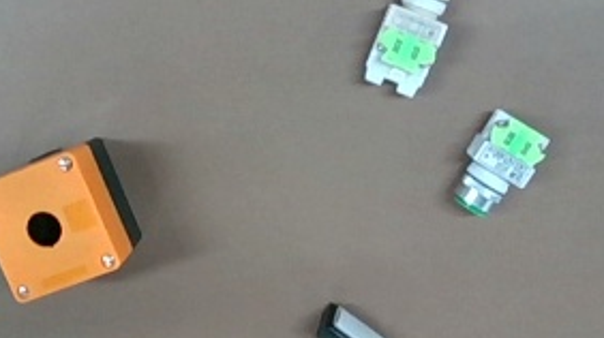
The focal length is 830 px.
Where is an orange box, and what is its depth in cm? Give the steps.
Location: (58, 223)
Edges: (33, 163), (83, 281)
Size in pixels = sqrt((83 - 33)^2 + (281 - 163)^2) = 128 px
True size: about 7.7 cm
Depth = focal length * true size / size in pixels = 830 * 7.7 / 128 = 49.9 cm
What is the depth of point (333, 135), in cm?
54.1
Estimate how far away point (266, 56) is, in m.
0.53
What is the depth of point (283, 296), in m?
0.56
